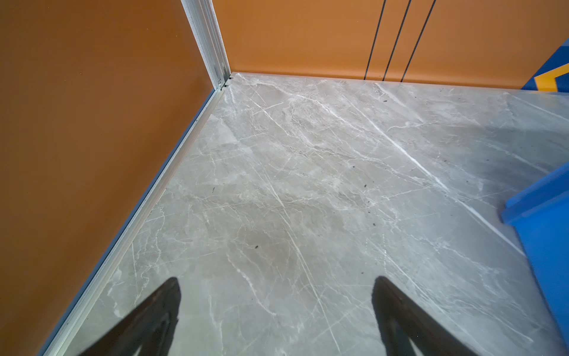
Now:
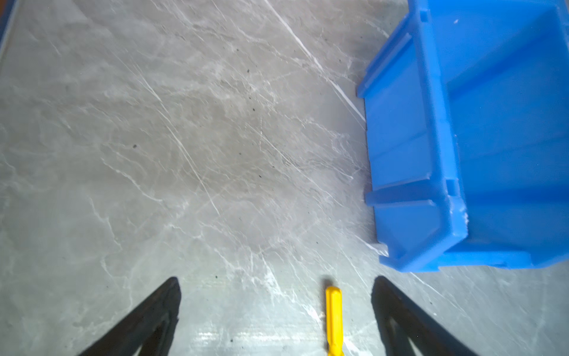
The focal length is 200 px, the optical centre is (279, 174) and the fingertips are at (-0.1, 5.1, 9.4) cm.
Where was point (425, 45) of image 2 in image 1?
out of view
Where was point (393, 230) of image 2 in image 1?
out of view
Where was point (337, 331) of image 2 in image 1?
out of view
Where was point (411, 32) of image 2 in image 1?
out of view
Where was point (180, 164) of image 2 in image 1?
[297, 274]
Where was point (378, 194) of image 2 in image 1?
out of view
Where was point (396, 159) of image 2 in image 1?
out of view
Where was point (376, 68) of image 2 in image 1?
[541, 201]
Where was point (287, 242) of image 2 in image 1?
out of view
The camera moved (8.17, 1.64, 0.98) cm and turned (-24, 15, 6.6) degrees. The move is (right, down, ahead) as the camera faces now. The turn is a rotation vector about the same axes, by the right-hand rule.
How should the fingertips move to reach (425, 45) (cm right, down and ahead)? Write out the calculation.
Same point in image 1: out of view, so can't triangulate
Depth by eye ~ 16.7 cm
Right of the camera ~ 12.3 cm
Down from the camera ~ -10.2 cm
Offset = (right, down, depth) - fingertips = (12.3, -10.2, 16.7) - (-0.1, 5.1, 9.4) = (12.4, -15.3, 7.3) cm
Between the fingers? no
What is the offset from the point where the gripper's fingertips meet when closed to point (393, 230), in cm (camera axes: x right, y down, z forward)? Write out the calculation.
Same point in image 1: out of view, so can't triangulate
Depth by eye ~ 20.9 cm
Right of the camera ~ 12.0 cm
Down from the camera ~ 5.5 cm
Offset = (right, down, depth) - fingertips = (12.0, 5.5, 20.9) - (-0.1, 5.1, 9.4) = (12.1, 0.4, 11.5) cm
Between the fingers? no
